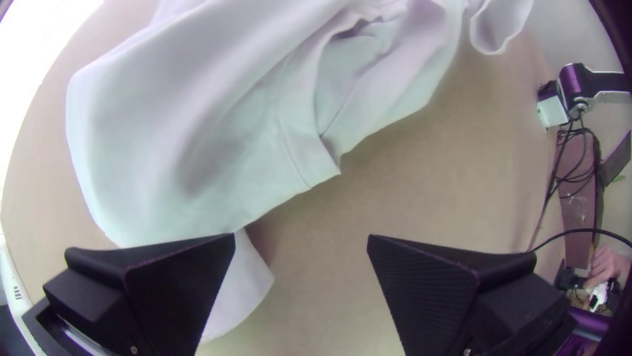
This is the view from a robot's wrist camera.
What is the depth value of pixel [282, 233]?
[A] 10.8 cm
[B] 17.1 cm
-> [B]
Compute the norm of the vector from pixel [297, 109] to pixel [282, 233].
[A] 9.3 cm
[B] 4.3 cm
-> [A]
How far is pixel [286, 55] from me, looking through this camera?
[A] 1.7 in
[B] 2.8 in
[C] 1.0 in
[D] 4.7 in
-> [D]
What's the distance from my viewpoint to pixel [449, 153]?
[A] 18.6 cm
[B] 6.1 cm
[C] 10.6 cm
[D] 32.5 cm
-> [A]
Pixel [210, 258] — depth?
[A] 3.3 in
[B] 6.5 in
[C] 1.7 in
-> [A]
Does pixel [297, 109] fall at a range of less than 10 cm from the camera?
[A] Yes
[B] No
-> [B]
